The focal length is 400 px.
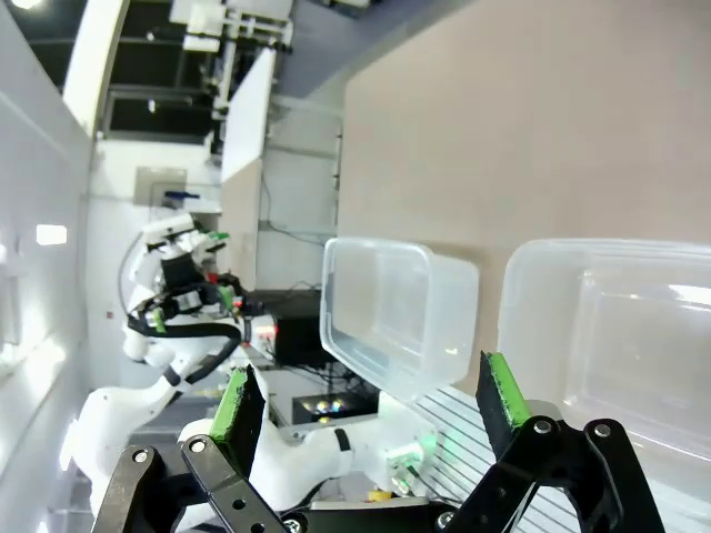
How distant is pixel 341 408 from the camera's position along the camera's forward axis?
2.526 metres

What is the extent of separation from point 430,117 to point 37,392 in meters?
4.018

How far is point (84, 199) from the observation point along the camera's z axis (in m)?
4.013

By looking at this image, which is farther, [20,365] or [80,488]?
[80,488]

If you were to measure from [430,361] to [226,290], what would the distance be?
31.0cm

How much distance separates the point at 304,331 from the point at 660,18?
73.34 inches

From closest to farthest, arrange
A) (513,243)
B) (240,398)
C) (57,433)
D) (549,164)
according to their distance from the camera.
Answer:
(240,398) → (549,164) → (513,243) → (57,433)

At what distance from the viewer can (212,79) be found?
163.05 inches

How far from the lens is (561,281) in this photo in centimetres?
41.4

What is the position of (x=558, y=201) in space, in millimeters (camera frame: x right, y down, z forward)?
(231, -83, 417)

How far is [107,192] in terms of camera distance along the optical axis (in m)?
4.096

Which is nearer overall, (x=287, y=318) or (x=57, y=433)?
(x=287, y=318)

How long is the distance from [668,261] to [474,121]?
0.344 m

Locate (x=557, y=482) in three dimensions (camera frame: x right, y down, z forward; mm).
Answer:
(52, 54, 85)

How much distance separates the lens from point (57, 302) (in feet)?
11.063

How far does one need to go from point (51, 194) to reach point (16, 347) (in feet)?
4.955

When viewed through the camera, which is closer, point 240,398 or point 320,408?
point 240,398

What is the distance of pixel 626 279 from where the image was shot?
341 millimetres

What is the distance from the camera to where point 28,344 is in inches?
105.12

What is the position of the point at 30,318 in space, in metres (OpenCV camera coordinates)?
(-2.890, 0.390, 2.733)

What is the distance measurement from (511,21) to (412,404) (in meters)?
0.801

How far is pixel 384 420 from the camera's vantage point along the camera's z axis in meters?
0.891

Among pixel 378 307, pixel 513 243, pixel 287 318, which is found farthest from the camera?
pixel 287 318
